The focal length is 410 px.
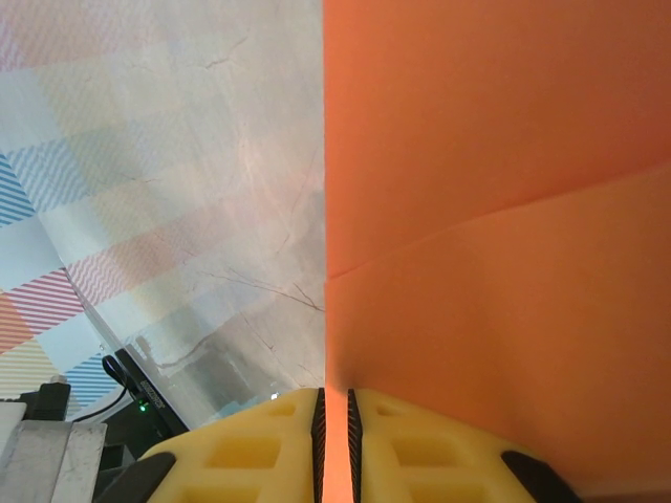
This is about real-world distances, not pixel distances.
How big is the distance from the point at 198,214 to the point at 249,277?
0.025 meters

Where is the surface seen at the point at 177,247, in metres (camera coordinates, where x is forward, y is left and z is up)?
(0.148, 0.055, 0.002)

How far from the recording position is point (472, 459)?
2.40 inches

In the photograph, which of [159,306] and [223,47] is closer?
[223,47]

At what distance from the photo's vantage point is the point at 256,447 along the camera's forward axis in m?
0.069

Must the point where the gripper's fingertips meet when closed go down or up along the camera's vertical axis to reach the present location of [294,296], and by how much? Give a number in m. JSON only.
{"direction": "up", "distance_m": 0.025}

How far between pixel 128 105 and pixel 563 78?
0.120 meters

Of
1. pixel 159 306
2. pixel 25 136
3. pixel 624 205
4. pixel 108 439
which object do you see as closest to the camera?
pixel 624 205

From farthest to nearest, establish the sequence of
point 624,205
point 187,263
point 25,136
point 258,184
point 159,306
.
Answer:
1. point 25,136
2. point 159,306
3. point 187,263
4. point 258,184
5. point 624,205

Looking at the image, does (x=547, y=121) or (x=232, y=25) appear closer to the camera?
(x=547, y=121)

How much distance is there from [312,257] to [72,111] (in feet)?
0.481

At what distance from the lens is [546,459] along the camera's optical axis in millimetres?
61

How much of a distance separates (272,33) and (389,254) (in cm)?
3.9

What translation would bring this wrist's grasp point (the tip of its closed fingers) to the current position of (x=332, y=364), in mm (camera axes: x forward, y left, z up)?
(3, 1, 9)

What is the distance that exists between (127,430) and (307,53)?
1.452ft

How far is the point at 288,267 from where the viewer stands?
0.094m

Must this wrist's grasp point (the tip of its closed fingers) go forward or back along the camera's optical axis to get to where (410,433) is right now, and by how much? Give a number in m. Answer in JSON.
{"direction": "back", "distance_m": 0.024}

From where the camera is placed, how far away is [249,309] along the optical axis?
12.5cm

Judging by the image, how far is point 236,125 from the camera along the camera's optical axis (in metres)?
0.083

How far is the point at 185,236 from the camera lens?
0.449 feet

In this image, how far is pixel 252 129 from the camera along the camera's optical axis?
0.262 feet

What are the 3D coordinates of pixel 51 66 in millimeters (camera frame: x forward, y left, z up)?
(162, 111, 74)

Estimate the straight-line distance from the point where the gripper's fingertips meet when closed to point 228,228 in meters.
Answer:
0.053

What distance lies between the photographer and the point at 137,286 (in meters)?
0.236

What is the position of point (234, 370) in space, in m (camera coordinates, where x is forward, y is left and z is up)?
(0.167, 0.039, -0.048)

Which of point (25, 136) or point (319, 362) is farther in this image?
point (25, 136)

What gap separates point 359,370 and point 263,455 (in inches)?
1.04
